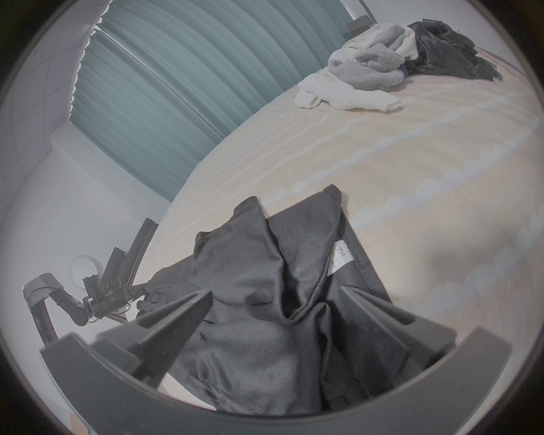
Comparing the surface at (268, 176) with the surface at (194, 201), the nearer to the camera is the surface at (268, 176).
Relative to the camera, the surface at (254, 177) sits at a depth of 281 mm.
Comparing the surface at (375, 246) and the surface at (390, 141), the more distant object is the surface at (390, 141).
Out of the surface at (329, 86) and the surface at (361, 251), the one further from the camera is the surface at (329, 86).
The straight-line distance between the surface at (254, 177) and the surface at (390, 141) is 228 mm.
